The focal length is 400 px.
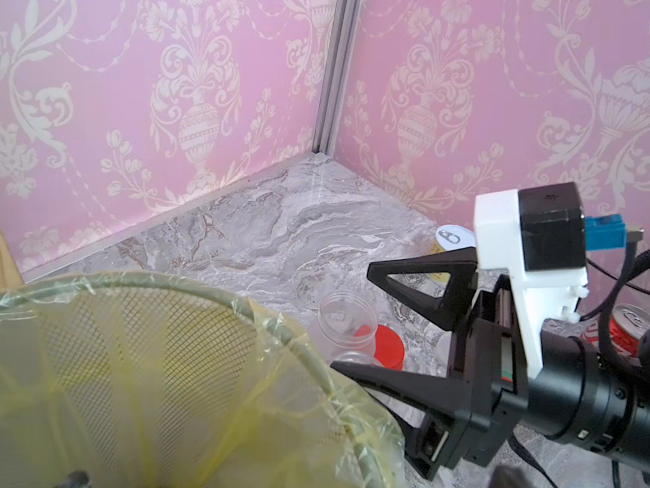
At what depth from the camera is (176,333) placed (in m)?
0.228

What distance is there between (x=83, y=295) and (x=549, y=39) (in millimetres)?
677

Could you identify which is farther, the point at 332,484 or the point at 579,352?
the point at 579,352

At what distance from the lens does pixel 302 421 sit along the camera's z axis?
0.191 m

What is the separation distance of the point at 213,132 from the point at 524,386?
0.619m

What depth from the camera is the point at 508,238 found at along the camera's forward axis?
0.670 feet

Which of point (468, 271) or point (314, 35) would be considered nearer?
point (468, 271)

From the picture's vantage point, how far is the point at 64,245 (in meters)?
0.574

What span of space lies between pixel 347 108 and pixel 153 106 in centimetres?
43.5

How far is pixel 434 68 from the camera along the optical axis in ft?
2.416

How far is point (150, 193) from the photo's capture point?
2.143ft

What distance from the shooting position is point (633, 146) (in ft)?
1.960

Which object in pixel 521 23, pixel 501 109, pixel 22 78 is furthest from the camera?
pixel 501 109

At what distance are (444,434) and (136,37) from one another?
557 mm

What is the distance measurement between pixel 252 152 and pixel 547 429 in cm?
67.4

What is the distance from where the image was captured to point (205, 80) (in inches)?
24.84

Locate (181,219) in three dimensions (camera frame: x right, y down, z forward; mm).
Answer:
(-247, -39, 668)

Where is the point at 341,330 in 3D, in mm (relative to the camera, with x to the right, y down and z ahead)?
(21, 112, 556)

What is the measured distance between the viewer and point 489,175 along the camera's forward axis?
2.434 feet

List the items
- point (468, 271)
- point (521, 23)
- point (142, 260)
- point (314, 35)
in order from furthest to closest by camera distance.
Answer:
point (314, 35)
point (521, 23)
point (142, 260)
point (468, 271)

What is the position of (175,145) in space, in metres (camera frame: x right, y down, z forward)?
(-0.247, -0.150, 0.645)

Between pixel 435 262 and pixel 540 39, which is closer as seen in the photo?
pixel 435 262

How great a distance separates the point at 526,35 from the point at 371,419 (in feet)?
2.084
